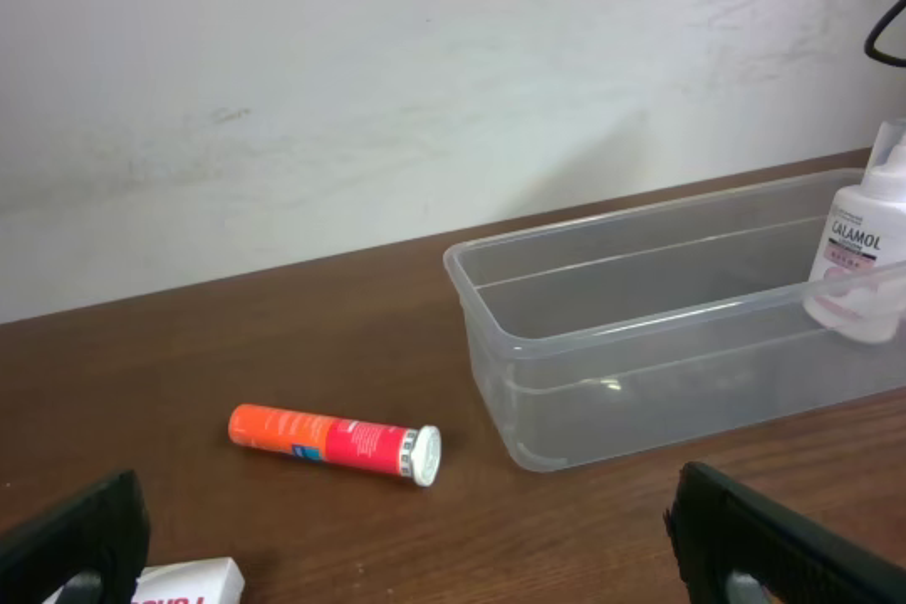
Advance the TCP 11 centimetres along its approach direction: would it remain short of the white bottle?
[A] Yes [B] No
A
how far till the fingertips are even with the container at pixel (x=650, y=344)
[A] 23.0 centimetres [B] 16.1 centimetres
B
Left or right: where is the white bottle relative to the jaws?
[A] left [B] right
B
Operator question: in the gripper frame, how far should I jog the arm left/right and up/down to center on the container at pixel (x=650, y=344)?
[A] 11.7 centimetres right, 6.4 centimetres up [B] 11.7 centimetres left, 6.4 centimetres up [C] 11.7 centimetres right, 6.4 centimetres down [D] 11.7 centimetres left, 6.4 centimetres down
C
